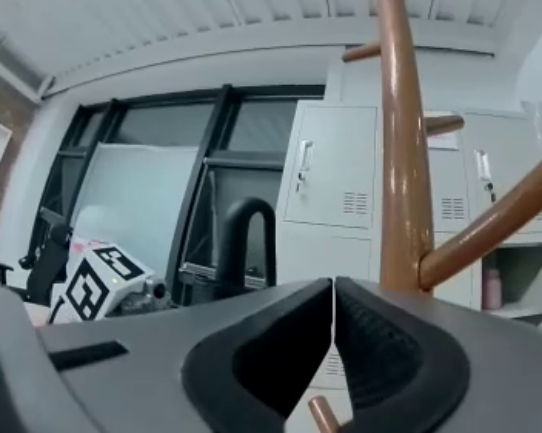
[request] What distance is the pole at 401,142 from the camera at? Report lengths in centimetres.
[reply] About 13.6 centimeters.
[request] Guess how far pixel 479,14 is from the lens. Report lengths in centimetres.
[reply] About 76.5 centimeters.
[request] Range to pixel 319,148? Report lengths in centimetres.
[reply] About 72.1 centimeters.
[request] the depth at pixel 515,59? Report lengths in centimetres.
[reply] About 77.3 centimeters.
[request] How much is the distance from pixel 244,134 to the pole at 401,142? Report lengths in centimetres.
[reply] About 190.7 centimeters.
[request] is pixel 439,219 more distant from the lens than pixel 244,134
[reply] No.
